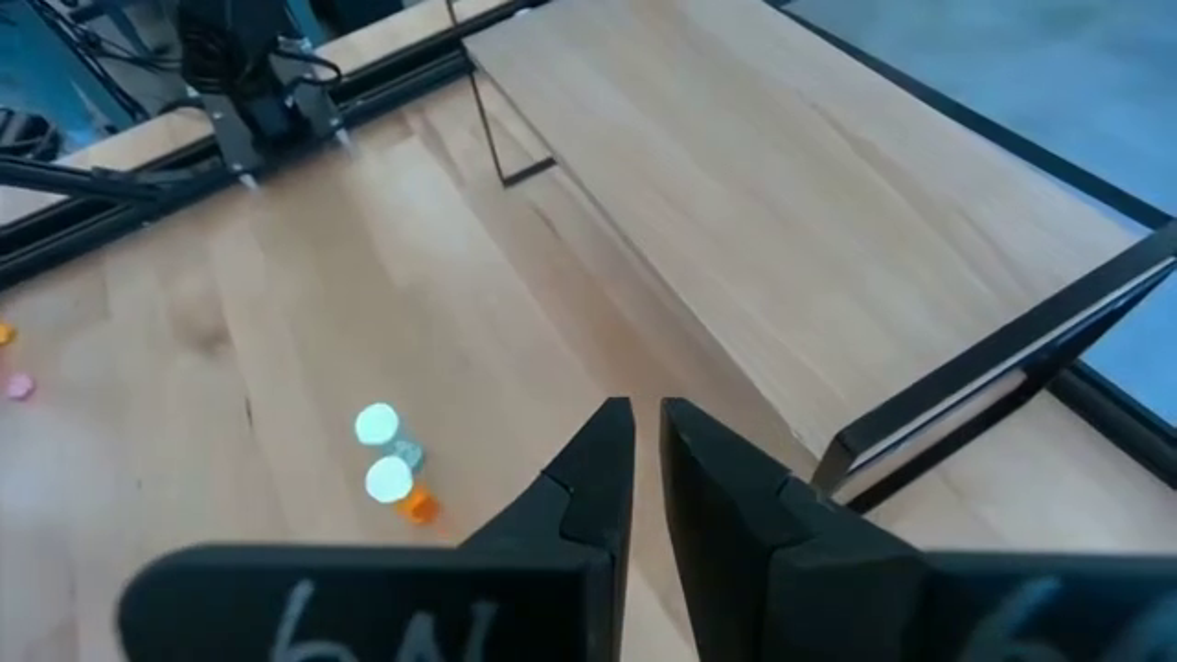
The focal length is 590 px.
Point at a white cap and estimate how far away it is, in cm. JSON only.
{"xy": [390, 475], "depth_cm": 35.2}
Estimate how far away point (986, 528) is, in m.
0.349
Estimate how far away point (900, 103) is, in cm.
34.6
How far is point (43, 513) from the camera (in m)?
0.436
